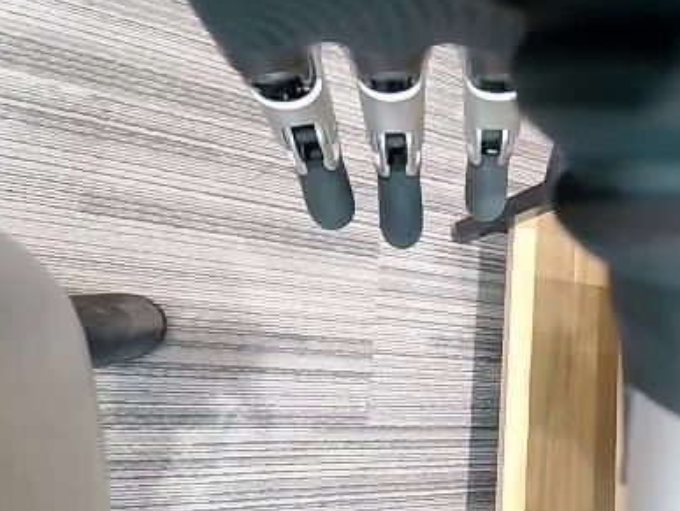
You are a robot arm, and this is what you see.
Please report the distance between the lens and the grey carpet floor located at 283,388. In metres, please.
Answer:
Around 0.576 metres
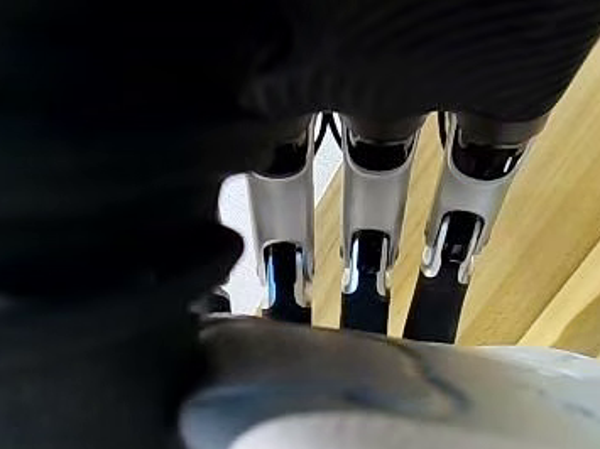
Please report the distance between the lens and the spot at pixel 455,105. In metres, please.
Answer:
Around 0.085 metres
